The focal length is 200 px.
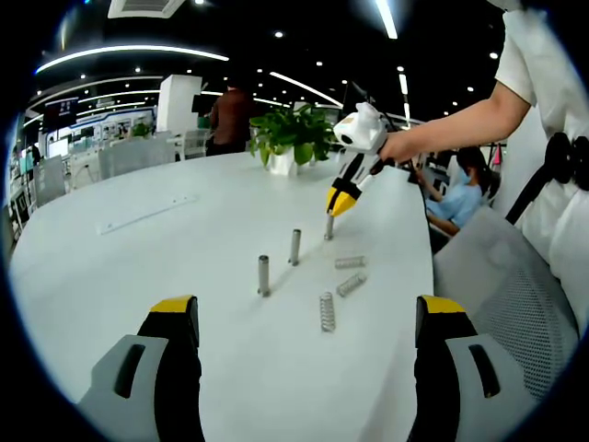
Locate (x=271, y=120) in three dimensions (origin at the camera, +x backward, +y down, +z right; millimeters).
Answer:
(-714, -384, -128)

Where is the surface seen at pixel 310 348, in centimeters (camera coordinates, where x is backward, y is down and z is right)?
(-16.7, 13.7, 0.7)

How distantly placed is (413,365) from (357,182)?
0.287 meters

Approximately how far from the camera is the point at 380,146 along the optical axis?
1.007 feet

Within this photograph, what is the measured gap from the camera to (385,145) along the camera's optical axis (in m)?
0.306

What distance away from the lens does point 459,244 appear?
284 mm

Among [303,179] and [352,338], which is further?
[303,179]

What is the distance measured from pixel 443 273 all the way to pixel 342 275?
0.206 metres

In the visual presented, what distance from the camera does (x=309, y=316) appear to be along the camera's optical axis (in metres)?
0.208

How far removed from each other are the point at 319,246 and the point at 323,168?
0.755 m

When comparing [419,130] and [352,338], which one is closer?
[352,338]

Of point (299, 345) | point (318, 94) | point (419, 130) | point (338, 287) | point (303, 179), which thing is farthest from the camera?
point (318, 94)

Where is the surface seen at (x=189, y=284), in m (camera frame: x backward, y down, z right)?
(-0.215, 0.093, -0.153)

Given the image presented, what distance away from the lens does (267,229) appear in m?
0.377

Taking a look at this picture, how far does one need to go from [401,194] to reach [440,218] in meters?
0.407

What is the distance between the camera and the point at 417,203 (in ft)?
2.310

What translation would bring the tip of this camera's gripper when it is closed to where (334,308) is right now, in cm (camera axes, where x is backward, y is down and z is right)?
(-10.7, 5.7, 3.5)

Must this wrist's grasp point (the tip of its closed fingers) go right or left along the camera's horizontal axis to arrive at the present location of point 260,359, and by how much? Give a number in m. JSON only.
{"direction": "left", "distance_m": 0.045}

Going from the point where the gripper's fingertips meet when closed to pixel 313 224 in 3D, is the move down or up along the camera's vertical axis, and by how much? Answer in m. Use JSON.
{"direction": "up", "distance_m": 0.040}

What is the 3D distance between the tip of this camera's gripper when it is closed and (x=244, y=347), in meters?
0.106

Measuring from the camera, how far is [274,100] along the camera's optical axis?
5.720 m

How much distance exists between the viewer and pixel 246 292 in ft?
0.744

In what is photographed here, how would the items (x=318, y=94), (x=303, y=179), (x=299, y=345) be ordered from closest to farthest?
(x=299, y=345) → (x=303, y=179) → (x=318, y=94)

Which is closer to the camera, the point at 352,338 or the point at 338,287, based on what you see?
the point at 352,338

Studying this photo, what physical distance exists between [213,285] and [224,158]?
0.954 meters

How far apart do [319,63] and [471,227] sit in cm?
512.2

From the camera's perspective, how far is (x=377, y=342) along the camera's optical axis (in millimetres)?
176
